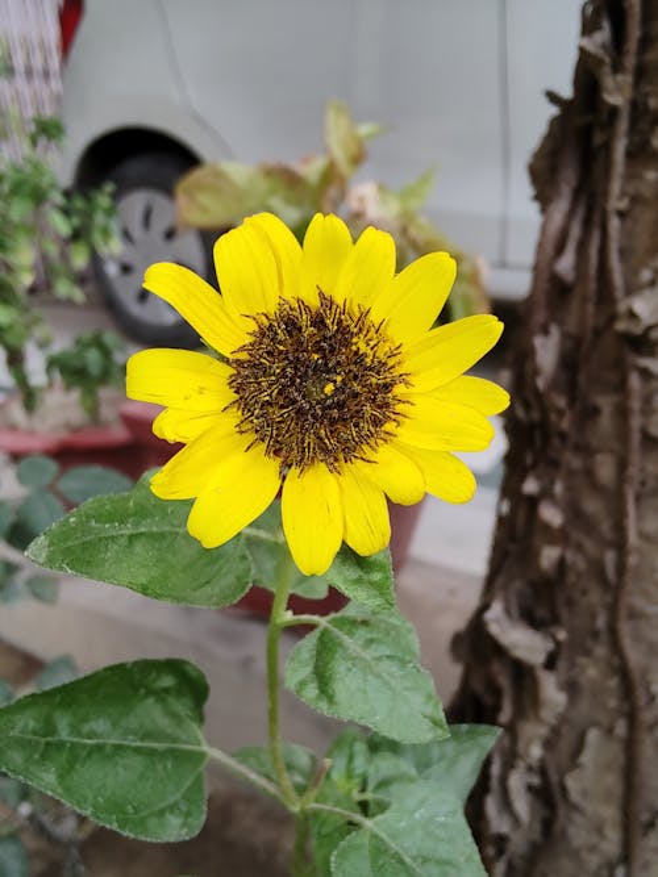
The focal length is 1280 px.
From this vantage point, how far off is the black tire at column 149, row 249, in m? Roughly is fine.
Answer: About 3.80 m.
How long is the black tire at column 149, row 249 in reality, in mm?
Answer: Maybe 571 mm.
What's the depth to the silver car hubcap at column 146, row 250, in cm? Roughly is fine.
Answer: I'd estimate 380 cm.
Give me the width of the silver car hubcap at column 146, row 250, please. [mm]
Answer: It's about 392 mm across.
